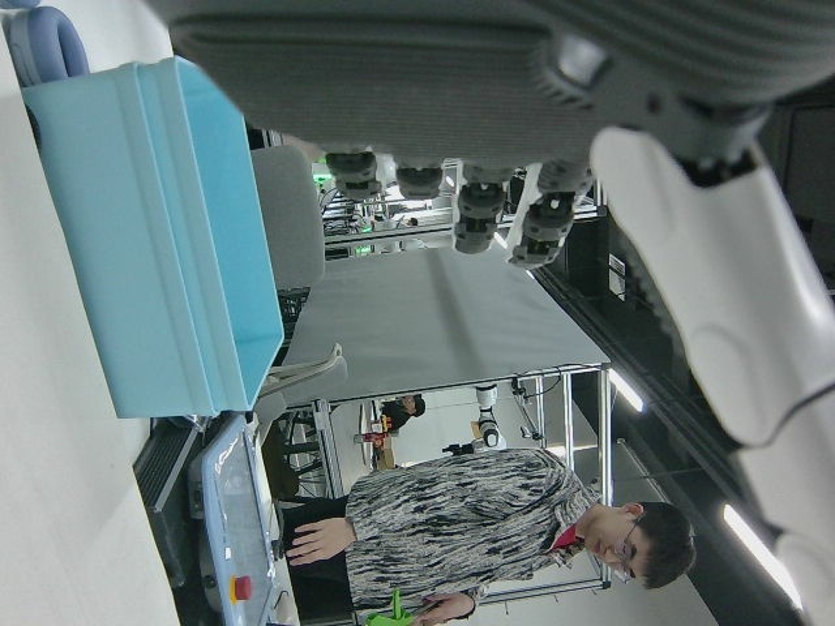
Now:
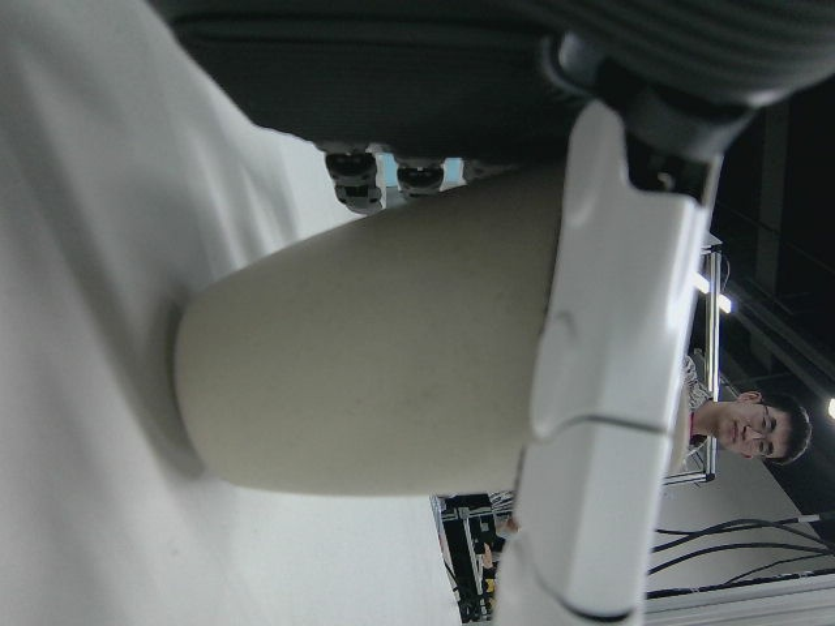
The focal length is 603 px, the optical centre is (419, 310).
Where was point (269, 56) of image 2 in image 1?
on the gripper
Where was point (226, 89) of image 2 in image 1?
on the gripper
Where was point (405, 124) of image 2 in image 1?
on the gripper
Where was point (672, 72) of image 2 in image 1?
on the gripper
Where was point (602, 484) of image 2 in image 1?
out of view
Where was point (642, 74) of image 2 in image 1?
on the gripper
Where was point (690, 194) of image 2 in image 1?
on the gripper
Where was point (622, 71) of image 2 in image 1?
on the gripper
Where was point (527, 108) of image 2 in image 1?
on the gripper
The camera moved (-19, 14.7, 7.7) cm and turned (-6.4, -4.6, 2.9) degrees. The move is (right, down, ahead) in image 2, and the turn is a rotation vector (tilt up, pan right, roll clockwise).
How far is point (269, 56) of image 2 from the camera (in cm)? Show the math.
Match in image 1: it moves with the camera, so can't triangulate
Estimated depth: about 8.7 cm
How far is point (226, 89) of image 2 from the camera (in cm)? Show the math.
Match in image 1: it moves with the camera, so can't triangulate
Estimated depth: about 9.6 cm
